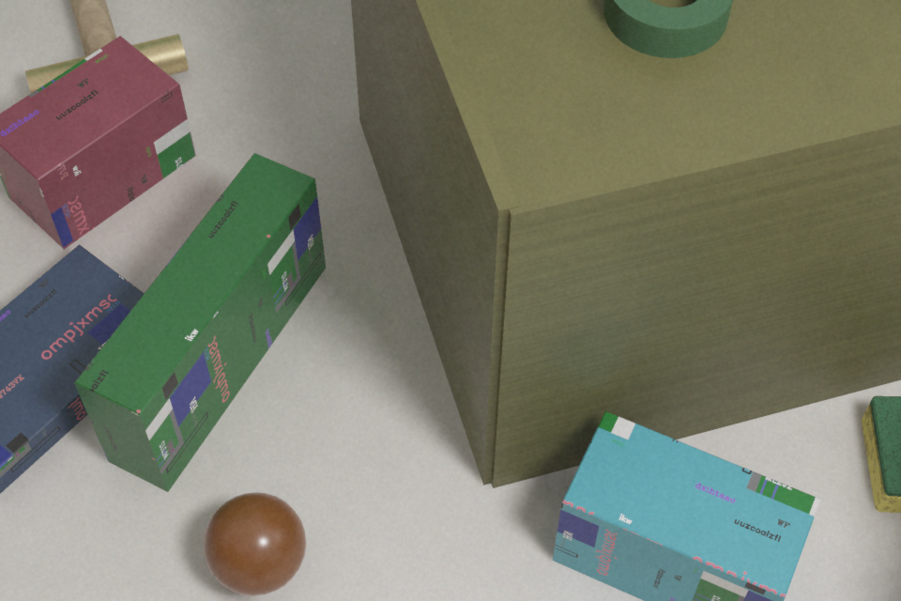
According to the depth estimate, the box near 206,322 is 78.4 cm from the camera.
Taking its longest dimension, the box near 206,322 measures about 20.4 cm.
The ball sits 75.4 cm from the camera.
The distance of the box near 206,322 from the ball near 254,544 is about 12.6 cm.
